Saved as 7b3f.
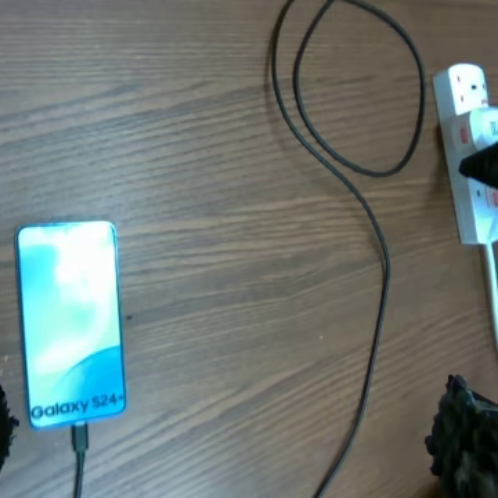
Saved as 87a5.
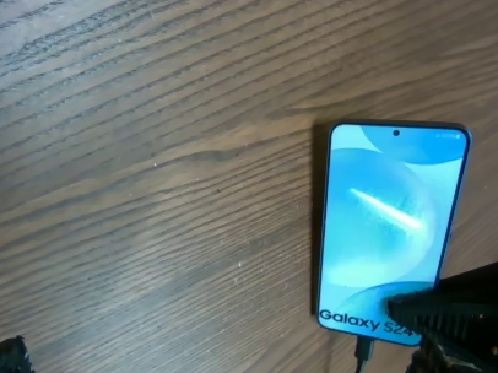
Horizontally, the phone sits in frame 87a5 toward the right.
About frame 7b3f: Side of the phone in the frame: left.
